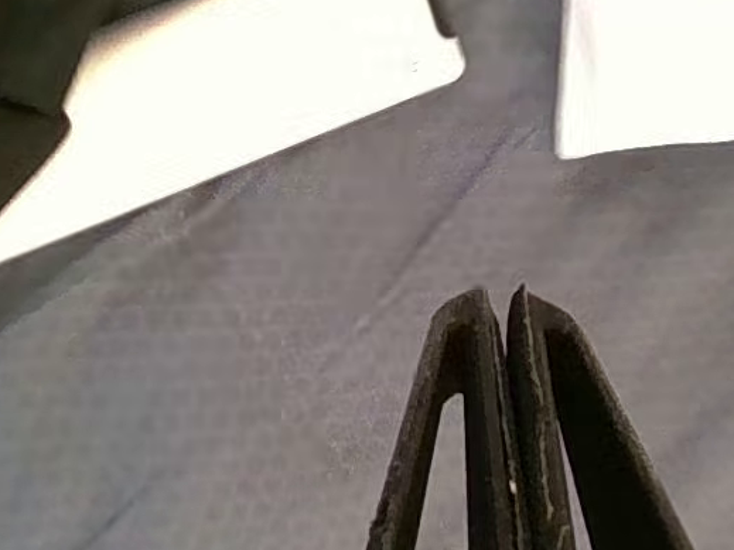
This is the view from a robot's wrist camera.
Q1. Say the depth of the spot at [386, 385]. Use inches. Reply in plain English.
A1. It's 12.0 inches away.

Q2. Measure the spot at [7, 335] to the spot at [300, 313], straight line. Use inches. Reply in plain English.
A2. Roughly 3.4 inches in a straight line.

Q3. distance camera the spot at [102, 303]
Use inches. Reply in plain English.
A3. That's 10.9 inches.

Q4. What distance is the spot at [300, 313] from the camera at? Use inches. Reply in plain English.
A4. Looks like 11.7 inches.

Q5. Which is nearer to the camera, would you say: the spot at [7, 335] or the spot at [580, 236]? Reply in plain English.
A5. Going with the spot at [7, 335].

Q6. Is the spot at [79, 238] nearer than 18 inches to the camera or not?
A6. yes

